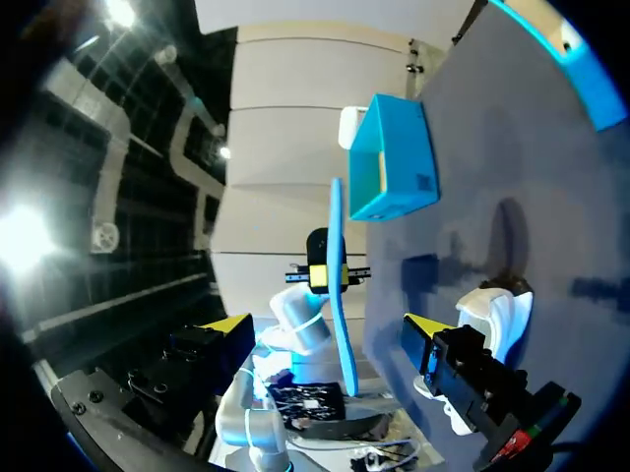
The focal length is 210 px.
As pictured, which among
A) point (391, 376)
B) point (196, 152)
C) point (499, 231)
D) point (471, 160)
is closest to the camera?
point (499, 231)

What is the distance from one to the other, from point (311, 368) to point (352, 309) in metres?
0.78

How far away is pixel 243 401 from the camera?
40.6 centimetres

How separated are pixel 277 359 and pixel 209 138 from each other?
5.45m

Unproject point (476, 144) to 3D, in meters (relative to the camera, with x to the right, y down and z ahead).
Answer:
(0.283, -0.187, 0.289)

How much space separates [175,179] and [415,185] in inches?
197.41

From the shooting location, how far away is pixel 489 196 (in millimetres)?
278

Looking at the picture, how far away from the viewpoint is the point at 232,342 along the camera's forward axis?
3.37 inches

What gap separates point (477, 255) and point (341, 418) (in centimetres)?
169.3

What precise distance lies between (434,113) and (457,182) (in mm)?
206

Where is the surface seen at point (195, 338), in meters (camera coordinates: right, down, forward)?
(-0.056, 0.041, 0.066)

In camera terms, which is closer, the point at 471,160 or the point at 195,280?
the point at 471,160

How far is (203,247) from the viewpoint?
191.17 inches

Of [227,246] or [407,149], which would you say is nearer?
[407,149]

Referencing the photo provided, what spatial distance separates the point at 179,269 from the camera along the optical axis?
3.99m

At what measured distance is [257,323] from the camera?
78.22 inches

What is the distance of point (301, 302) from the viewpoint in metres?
0.48

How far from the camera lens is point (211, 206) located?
5.02 meters

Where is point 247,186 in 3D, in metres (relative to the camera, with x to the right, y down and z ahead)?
(-0.816, -0.558, 1.920)

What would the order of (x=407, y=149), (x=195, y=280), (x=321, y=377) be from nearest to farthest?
(x=407, y=149) → (x=321, y=377) → (x=195, y=280)

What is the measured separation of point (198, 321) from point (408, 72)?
261.37 inches

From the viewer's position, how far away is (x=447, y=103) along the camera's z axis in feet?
1.14

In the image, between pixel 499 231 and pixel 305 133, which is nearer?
pixel 499 231
